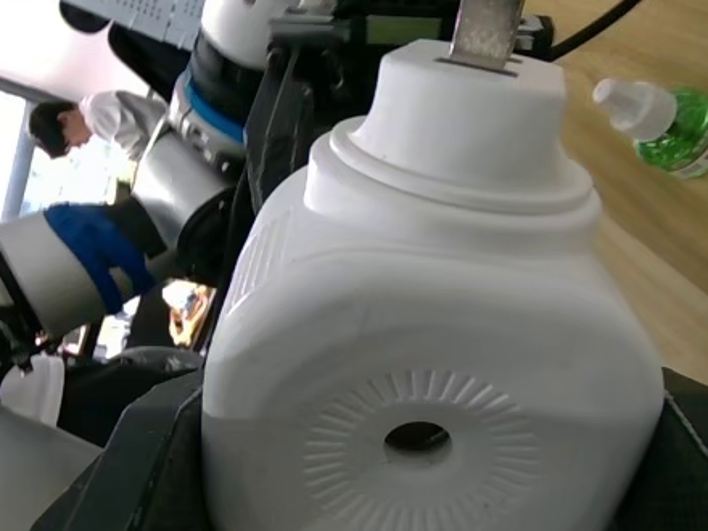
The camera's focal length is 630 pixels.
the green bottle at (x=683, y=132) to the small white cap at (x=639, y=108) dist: 1.3 inches.
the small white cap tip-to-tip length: 1.8 inches.
